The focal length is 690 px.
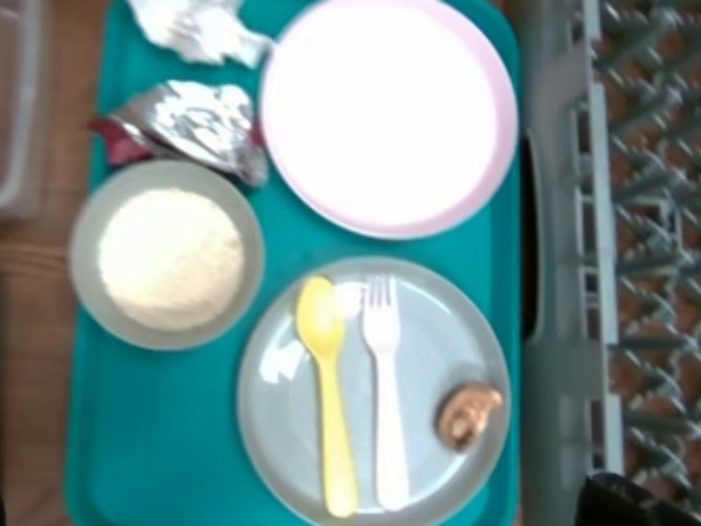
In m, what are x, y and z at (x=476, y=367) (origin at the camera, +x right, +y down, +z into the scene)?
(0.088, 0.073, 0.493)

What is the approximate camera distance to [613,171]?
0.526 meters

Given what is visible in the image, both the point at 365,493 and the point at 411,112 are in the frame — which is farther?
the point at 411,112

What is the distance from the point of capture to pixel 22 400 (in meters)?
0.440

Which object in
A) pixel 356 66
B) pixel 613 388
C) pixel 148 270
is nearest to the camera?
pixel 613 388

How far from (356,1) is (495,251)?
208mm

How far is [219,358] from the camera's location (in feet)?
1.523

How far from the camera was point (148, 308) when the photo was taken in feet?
1.476

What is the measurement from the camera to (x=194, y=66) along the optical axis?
1.585ft

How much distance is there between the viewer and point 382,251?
19.48 inches

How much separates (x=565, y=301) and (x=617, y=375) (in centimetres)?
9.3

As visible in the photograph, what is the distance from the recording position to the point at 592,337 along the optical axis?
1.415ft

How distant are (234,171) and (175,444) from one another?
0.616 ft

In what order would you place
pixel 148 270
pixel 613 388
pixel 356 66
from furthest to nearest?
pixel 356 66 → pixel 148 270 → pixel 613 388

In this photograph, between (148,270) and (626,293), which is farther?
(626,293)

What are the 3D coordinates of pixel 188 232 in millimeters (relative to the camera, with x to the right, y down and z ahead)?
(-111, -21, 458)

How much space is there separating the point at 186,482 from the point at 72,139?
0.822ft

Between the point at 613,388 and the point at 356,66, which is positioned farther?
the point at 356,66

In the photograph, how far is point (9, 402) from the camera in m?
0.438

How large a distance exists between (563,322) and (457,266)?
0.277ft

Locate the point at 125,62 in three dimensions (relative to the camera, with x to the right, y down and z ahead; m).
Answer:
(-0.162, -0.145, 0.477)

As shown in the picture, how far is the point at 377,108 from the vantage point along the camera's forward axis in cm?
50.5

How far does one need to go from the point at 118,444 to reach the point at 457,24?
38.5 centimetres
